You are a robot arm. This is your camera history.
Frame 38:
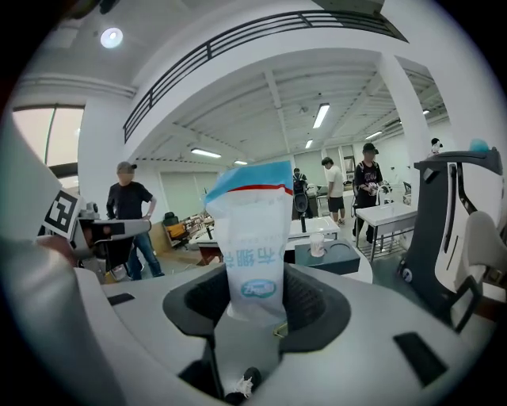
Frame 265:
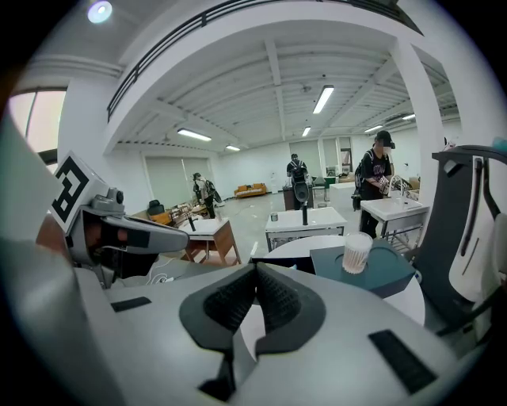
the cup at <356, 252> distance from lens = 0.20 m
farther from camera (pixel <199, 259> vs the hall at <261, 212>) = the hall at <261, 212>
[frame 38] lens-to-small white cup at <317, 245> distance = 0.44 m
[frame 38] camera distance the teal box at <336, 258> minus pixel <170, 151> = -2.93 m
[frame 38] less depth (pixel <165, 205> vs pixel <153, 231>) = pixel <153, 231>
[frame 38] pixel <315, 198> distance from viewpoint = 3.36 m
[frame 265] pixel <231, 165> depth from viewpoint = 6.34 m
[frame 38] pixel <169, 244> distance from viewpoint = 3.49 m
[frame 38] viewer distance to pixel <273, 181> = 0.10 m
